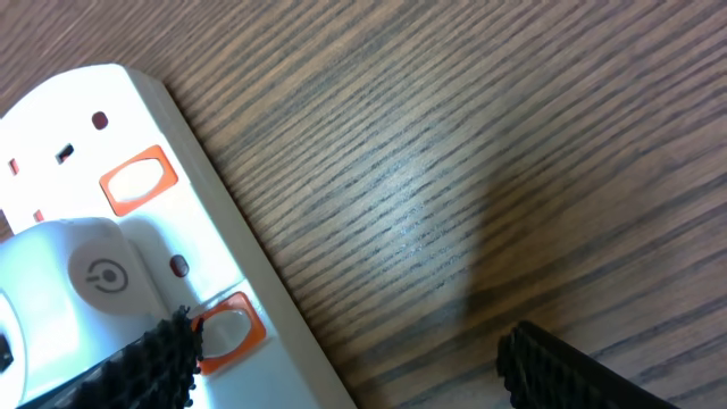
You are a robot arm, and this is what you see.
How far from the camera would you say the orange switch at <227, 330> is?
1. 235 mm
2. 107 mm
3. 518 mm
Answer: 2
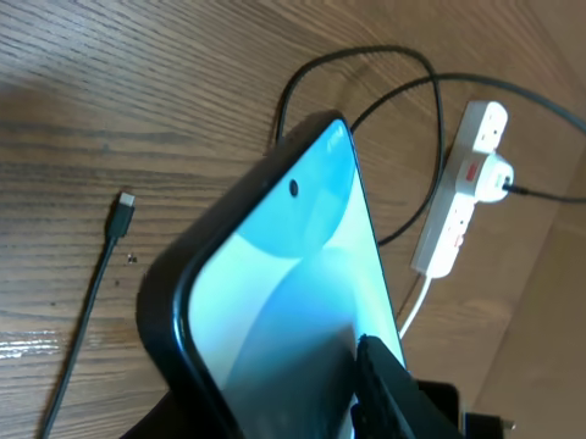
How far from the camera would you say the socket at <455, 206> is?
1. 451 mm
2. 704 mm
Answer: 1
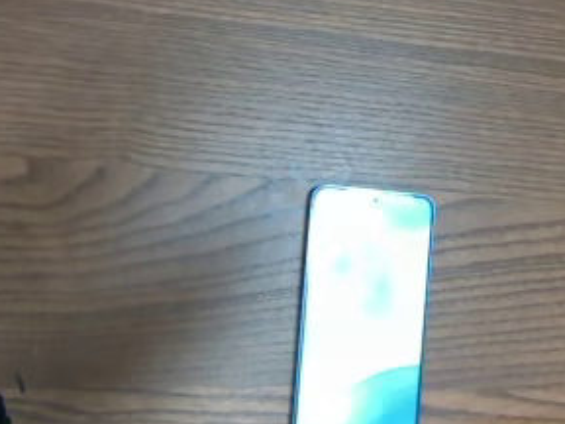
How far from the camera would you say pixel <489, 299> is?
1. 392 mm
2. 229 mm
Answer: 1
